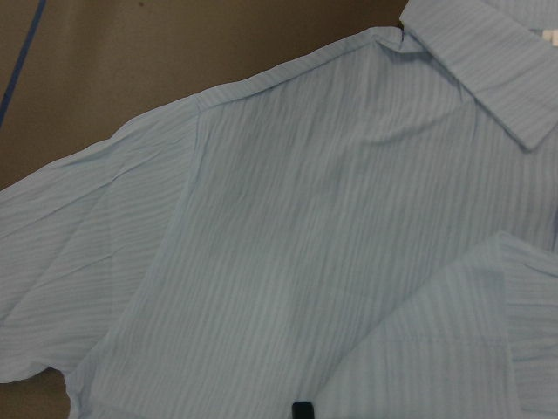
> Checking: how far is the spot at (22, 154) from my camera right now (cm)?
About 34.8 cm from the camera.
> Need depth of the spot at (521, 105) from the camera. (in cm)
Depth: 23.9 cm.
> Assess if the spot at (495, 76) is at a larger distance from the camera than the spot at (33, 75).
no
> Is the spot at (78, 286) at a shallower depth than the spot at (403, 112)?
no
